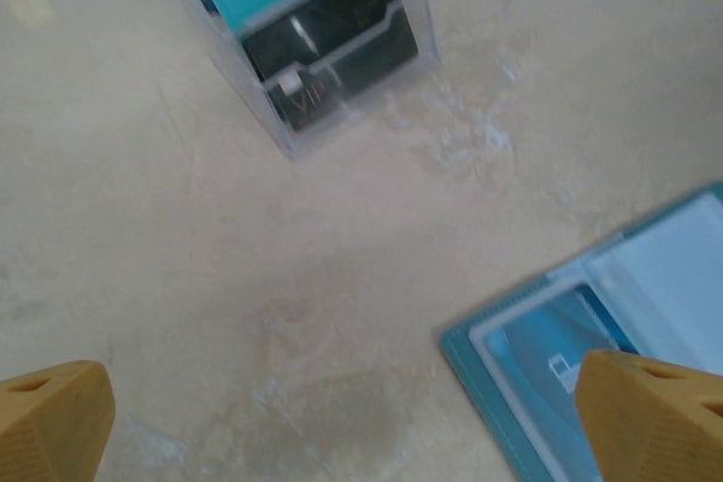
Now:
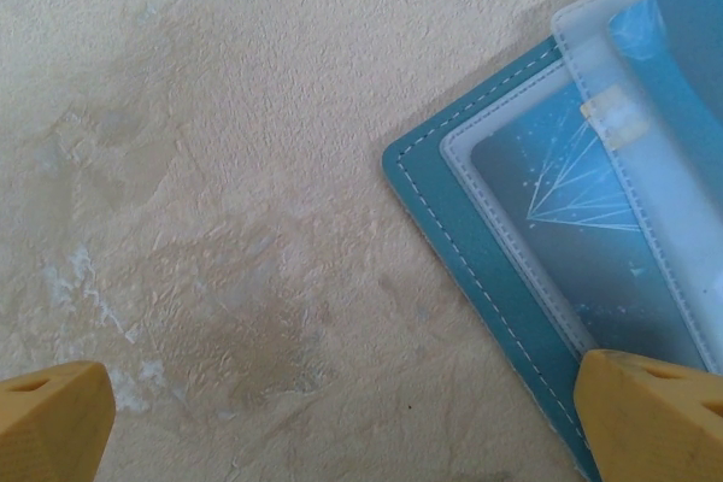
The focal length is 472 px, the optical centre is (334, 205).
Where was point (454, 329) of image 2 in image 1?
[477, 428]
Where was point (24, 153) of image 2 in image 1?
[243, 324]
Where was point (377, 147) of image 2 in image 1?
[435, 331]
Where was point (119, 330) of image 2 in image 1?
[293, 427]
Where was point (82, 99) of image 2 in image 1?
[278, 297]
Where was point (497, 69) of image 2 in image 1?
[489, 296]
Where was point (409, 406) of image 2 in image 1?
[455, 472]
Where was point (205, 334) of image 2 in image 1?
[343, 429]
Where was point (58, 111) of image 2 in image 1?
[264, 303]
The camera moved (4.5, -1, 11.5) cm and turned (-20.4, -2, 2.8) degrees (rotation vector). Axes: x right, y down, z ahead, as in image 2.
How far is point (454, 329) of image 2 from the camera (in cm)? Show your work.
In image 1: (477, 428)
Lens distortion: small
With the camera's turn undone = (477, 428) rotated by (20.4, 2, -2.8) degrees = (487, 240)
Disparity in y = 240 − 329 = -89 px
Pixels from centre = 240 − 205 = 35 px
Depth = (focal length × move down − pixels from centre × move ahead) ÷ disparity = (472 × (-1) − 35 × 11.5) ÷ (-89) = (-472 − 402.5) ÷ (-89) = -874.5 ÷ (-89) = 9.8 cm
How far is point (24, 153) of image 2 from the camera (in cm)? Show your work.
In image 1: (243, 324)
Lens distortion: small
With the camera's turn undone = (243, 324) rotated by (20.4, 2, -2.8) degrees = (264, 157)
Disparity in x = 264 − 24 = 240 px
Pixels from centre = 264 − 334 = -70 px
Depth = (focal length × move right − pixels from centre × move ahead) ÷ disparity = (472 × 4.5 − (-70) × 11.5) ÷ 240 = (2124 − (-805)) ÷ 240 = 2929 ÷ 240 = 12.2 cm
